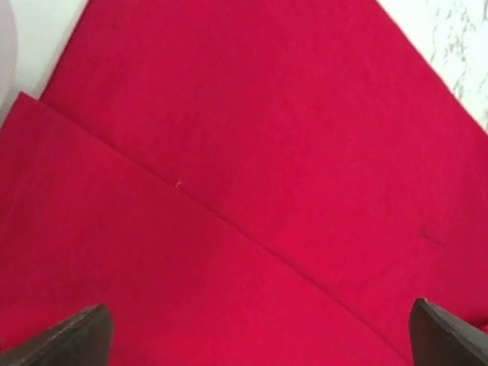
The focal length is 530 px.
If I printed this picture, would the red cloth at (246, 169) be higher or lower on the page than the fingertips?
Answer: higher
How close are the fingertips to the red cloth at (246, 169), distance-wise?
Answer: 0.20 m
